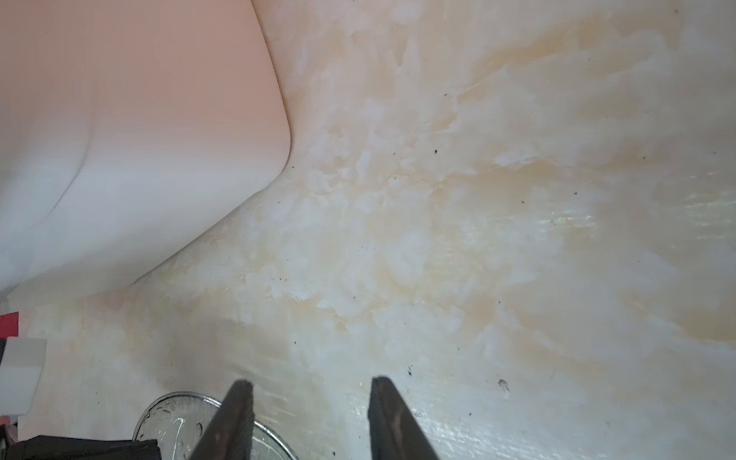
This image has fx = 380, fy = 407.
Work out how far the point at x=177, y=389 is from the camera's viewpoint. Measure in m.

0.315

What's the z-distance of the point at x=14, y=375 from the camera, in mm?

170

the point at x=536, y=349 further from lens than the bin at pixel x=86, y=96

Yep

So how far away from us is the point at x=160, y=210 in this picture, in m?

0.200

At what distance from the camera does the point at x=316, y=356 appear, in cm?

24.1

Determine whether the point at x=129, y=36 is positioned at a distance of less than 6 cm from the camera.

Nope

